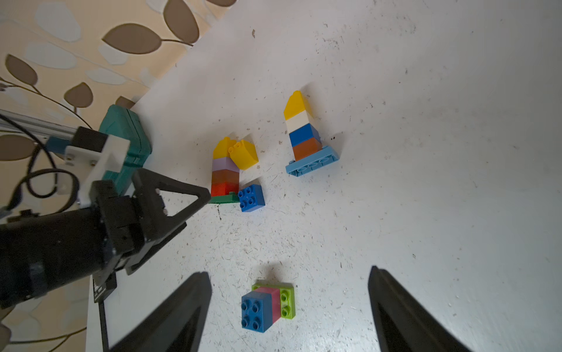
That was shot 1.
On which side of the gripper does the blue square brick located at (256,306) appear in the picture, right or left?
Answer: left
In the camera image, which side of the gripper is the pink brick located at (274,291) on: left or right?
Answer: left
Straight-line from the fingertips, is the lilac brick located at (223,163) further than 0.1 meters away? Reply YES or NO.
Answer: YES
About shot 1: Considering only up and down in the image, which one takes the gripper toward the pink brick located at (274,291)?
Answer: down
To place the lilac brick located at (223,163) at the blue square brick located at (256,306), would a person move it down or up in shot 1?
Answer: down
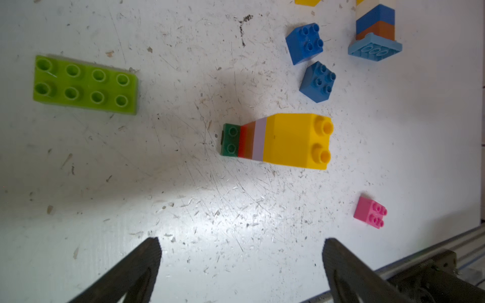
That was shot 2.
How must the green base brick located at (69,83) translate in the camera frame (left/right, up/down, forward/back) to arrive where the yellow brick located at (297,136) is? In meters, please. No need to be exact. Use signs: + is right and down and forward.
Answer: +0.17, +0.04, -0.02
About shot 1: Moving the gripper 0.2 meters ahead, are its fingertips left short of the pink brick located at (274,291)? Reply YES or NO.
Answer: NO
